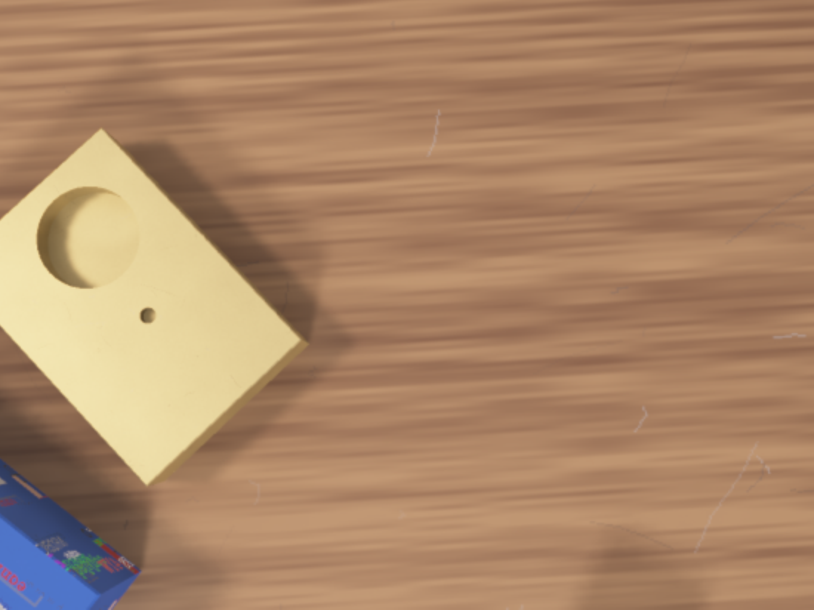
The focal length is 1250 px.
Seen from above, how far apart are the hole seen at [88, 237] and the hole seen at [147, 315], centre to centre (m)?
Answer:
approximately 0.04 m
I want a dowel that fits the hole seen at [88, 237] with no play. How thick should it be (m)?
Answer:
approximately 0.04 m
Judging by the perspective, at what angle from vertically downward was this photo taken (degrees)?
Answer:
approximately 5 degrees
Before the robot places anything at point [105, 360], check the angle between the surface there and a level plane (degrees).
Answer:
approximately 0 degrees
